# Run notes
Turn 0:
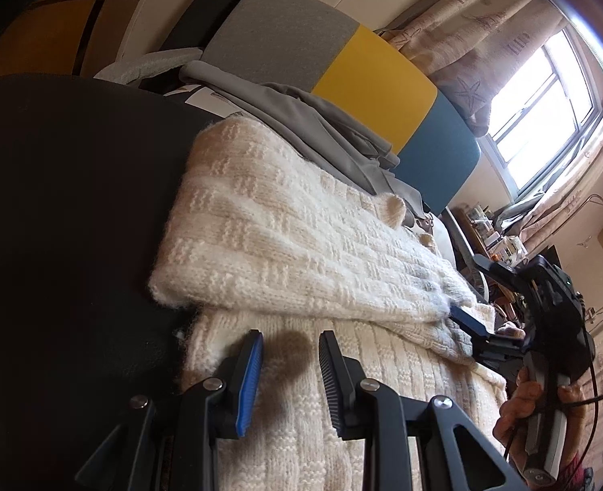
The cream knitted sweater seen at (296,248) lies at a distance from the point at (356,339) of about 71 millimetres.
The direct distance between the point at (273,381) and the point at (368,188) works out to 576 millimetres.
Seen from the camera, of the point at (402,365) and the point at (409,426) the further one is the point at (402,365).
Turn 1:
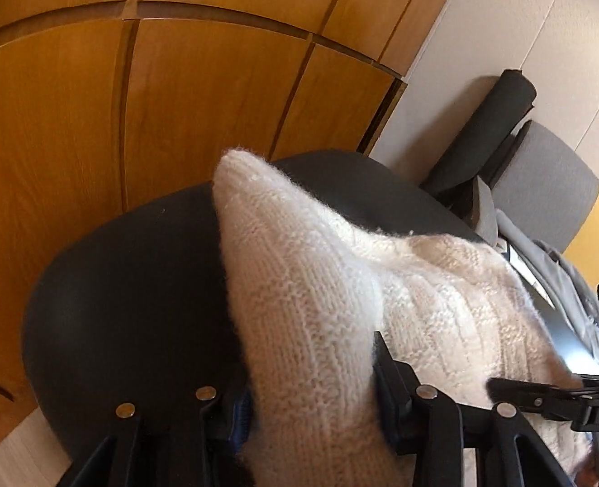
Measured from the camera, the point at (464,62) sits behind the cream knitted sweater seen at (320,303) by 707 millimetres.
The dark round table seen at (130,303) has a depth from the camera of 151 millimetres.
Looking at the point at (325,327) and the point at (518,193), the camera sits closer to the point at (325,327).
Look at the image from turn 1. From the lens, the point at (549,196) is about 654 millimetres away.
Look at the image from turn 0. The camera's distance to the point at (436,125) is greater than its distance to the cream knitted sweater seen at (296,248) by 620 millimetres.
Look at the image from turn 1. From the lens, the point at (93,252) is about 166 millimetres away.
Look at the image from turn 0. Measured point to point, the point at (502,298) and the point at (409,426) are 1663 millimetres apart.
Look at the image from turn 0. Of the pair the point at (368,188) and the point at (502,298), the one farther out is the point at (502,298).
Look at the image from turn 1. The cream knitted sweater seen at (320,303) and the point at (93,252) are 181 millimetres apart.
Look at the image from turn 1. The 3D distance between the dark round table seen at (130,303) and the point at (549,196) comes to 1107 millimetres.
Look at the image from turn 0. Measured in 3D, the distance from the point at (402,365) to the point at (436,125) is 922 millimetres.
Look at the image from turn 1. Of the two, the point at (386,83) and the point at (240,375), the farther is the point at (386,83).
